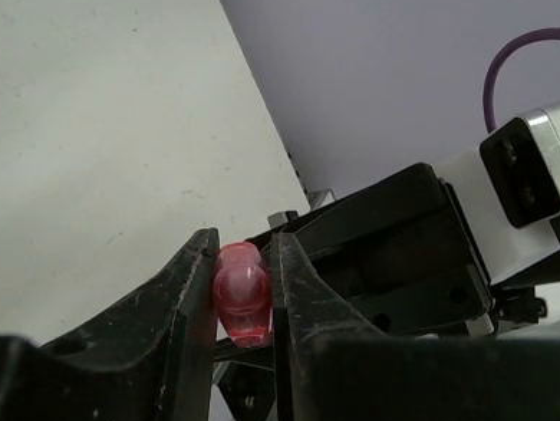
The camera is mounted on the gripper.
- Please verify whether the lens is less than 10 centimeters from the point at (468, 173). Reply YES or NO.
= NO
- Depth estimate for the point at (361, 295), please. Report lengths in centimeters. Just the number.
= 25.1
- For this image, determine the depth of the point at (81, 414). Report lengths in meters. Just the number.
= 0.048
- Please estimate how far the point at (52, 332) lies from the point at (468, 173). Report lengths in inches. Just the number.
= 11.4
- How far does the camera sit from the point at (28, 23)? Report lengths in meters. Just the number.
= 0.413
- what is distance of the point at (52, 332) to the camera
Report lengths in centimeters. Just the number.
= 38.2
